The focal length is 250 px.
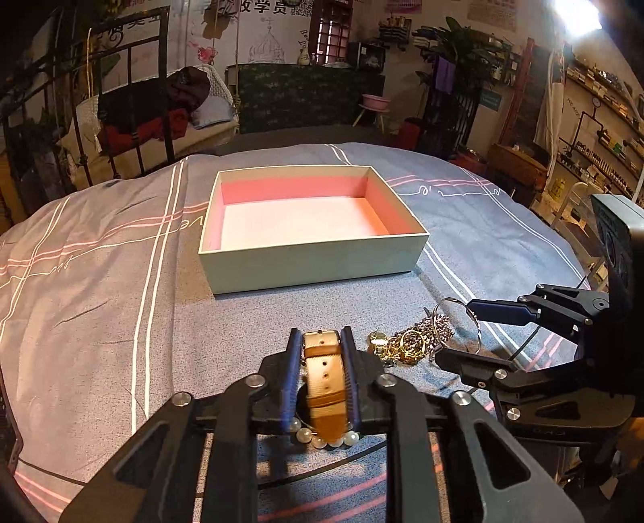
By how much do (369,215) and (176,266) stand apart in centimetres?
24.0

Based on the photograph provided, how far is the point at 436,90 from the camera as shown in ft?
4.33

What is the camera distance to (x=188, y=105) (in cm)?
111.2

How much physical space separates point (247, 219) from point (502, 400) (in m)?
0.29

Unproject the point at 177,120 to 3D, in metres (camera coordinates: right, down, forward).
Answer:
(-0.837, -0.873, 1.056)

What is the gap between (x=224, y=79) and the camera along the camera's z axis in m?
1.82

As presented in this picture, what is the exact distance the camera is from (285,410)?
64mm

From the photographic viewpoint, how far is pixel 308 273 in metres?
0.21

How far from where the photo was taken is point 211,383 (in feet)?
0.48

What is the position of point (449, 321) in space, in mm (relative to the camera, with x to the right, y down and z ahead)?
(117, 46, 203)

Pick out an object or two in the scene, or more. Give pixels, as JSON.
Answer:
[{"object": "watch", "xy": [325, 378]}]

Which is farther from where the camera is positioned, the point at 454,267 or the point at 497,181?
the point at 497,181

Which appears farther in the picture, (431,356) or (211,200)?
(211,200)

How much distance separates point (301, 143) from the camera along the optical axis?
196.7 centimetres

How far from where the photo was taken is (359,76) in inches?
89.21

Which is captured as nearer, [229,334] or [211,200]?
[229,334]

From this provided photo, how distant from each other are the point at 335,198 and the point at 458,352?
259 mm

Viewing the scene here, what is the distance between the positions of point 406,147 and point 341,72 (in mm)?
1300
